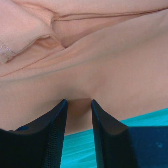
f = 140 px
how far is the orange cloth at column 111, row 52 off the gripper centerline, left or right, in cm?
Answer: Around 3.6cm to the right.
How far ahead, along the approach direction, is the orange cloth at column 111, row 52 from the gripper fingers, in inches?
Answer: 1.6in along the approach axis.
